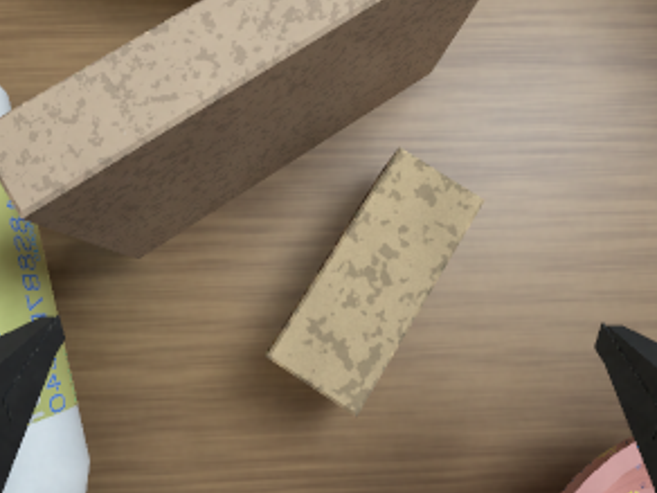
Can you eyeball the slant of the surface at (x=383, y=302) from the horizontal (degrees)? 0°
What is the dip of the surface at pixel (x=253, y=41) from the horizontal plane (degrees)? 0°
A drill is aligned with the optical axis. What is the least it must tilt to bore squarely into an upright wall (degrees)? 82°
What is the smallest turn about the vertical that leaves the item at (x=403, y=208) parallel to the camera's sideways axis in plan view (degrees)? 58°
